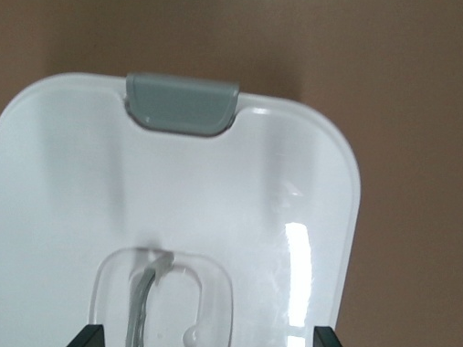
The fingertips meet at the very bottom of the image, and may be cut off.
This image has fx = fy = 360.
is the lid at x=174, y=230 left of the jaws
yes
What's the approach distance from the fingertips to the lid at x=174, y=230? (in inches) Roughly is fine.
around 3 in
